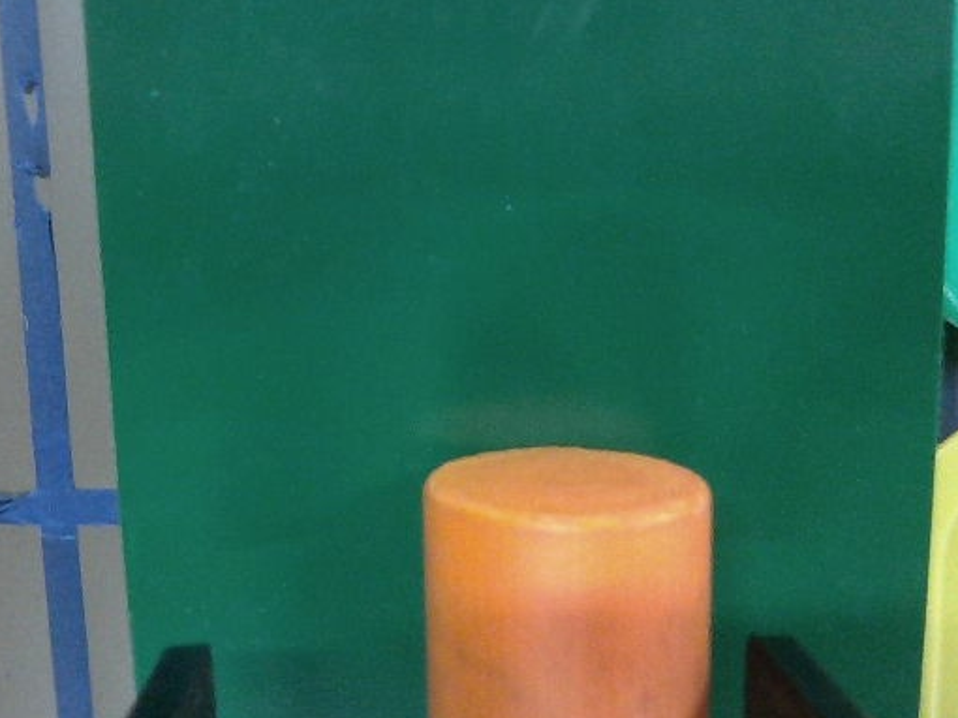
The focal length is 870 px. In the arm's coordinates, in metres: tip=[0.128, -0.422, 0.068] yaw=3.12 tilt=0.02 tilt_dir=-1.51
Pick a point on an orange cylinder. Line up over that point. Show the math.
Orange cylinder: pixel (566, 553)
Spot straight below the gripper: (473, 660)
Offset right in the image ≈ 0.011 m
Offset up in the image ≈ 0.029 m
Image right, in the arm's axes = (cos(yaw), sin(yaw)) = (cos(3.12), sin(3.12)) = (-1.000, 0.022)
Image up, in the arm's axes = (-sin(yaw), cos(yaw)) = (-0.022, -1.000)
Move = offset right · image right + offset up · image up = 0.011 · (-1.000, 0.022) + 0.029 · (-0.022, -1.000) = (-0.012, -0.029) m
New position = tip + move = (0.128, -0.422) + (-0.012, -0.029) = (0.116, -0.451) m
Distance to move = √((-0.012)² + (-0.029)²) = 0.031 m
Already lined up (within 0.02 m)? 0.031 ≥ 0.02, so no
